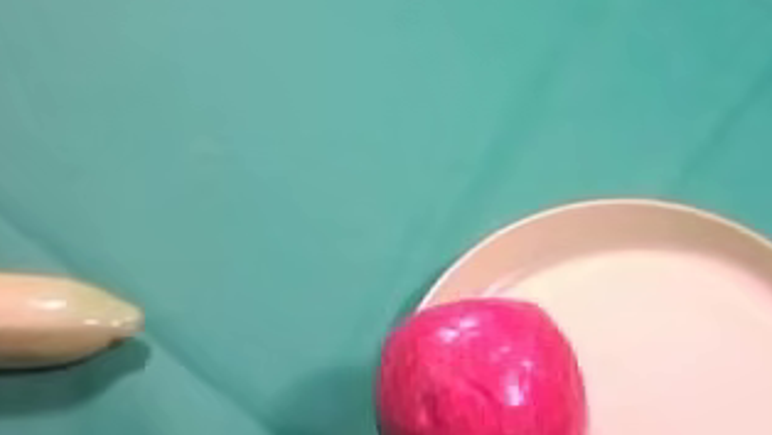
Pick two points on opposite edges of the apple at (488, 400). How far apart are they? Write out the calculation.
True size: about 7.1 cm
Opposite edges: (379, 417), (583, 386)
Size in pixels = sqrt((583 - 379)^2 + (417 - 386)^2) = 206 px
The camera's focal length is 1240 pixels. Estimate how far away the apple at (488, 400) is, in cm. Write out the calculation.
Depth = focal length * true size / size in pixels = 1240 * 7.1 / 206 = 42.7 cm
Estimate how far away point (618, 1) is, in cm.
59.3
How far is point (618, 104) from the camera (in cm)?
56.0
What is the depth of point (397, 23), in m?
0.585
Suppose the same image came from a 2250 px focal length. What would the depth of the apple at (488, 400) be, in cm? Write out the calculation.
Depth = focal length * true size / size in pixels = 2250 * 7.1 / 206 = 77.5 cm
